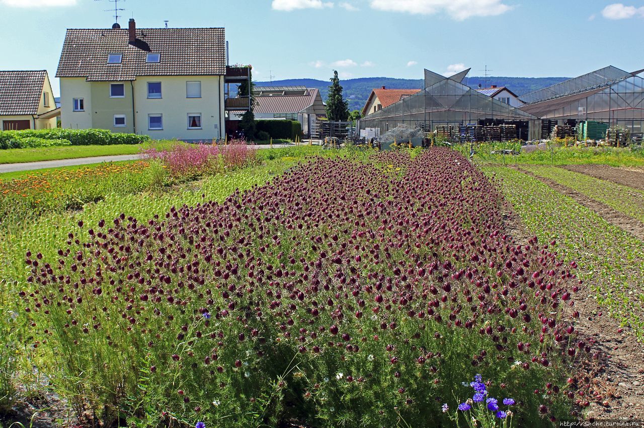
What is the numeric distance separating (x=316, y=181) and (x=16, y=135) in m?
23.5

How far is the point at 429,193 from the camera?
24.5 ft

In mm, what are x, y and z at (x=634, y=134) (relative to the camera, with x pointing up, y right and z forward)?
(4586, 18069, 34875)

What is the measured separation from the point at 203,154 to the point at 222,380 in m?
12.6

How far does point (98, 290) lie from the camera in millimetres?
3639

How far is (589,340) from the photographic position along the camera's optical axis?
186 inches

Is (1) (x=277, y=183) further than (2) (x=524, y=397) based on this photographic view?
Yes

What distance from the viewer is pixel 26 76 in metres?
49.5

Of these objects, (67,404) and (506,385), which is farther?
(67,404)

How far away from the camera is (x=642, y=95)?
35.7 m

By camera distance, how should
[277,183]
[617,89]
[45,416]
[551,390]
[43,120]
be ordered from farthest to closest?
1. [43,120]
2. [617,89]
3. [277,183]
4. [45,416]
5. [551,390]

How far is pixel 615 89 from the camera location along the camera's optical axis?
35.9 m

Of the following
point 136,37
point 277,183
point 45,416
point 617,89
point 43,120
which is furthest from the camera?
point 43,120

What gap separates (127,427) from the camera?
10.6 ft

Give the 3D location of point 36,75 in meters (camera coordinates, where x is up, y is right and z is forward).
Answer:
(11.37, -23.46, 49.59)

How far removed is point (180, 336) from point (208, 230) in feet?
5.95

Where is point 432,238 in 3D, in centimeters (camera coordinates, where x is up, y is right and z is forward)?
(-20, 89, 485)

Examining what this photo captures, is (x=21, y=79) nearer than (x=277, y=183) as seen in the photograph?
No

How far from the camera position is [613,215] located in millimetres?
10281

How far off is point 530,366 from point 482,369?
0.26 metres

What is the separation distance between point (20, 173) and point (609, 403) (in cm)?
1446

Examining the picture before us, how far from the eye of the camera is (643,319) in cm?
515

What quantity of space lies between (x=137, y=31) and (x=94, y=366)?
43.0 metres
